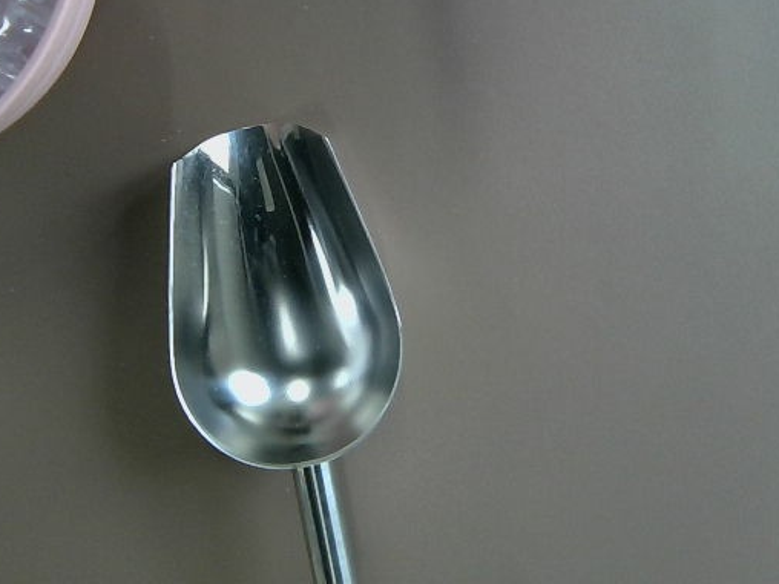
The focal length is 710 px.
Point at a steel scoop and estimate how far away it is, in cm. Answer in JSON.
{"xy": [282, 314], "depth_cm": 31.5}
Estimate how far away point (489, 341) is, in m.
0.345
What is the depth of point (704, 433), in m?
0.353
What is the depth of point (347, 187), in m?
0.312
